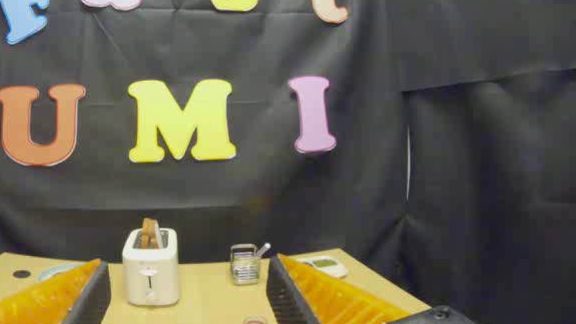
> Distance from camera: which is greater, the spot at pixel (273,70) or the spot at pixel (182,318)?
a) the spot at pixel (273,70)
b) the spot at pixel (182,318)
a
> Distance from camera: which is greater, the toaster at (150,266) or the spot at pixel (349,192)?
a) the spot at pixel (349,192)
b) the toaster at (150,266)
a
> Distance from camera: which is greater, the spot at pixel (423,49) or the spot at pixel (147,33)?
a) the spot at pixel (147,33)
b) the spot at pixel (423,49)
b
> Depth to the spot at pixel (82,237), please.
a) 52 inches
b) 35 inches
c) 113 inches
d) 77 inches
b
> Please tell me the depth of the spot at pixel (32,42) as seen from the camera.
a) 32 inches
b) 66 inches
a
